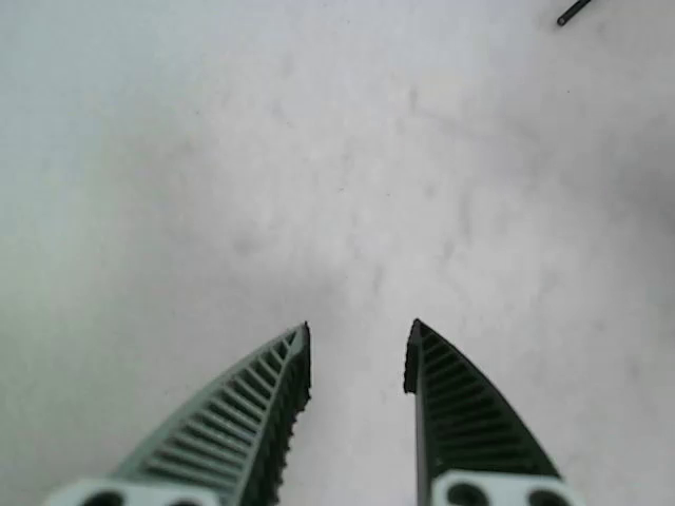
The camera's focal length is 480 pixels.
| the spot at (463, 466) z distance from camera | 8 cm |
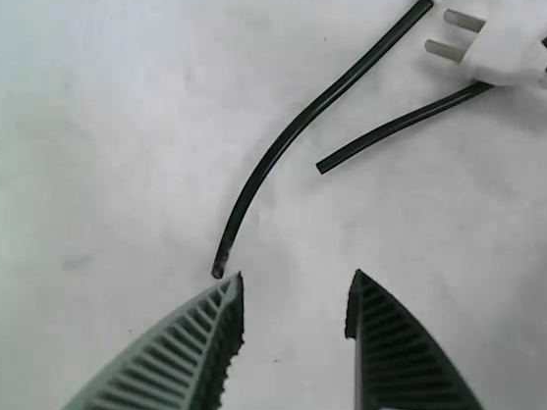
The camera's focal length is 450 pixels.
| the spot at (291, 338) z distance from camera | 15 cm |
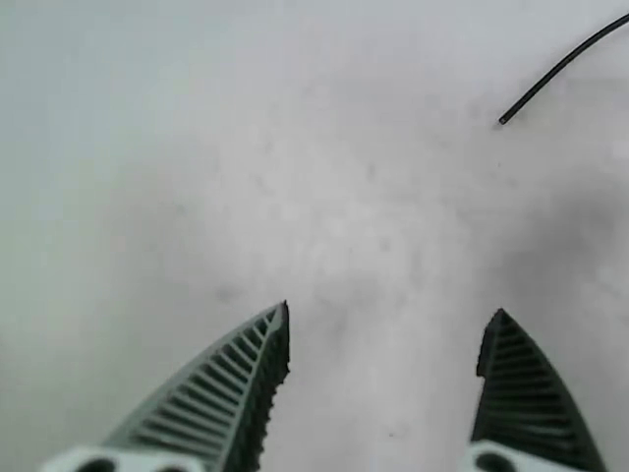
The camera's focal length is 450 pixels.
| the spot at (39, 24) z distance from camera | 23 cm |
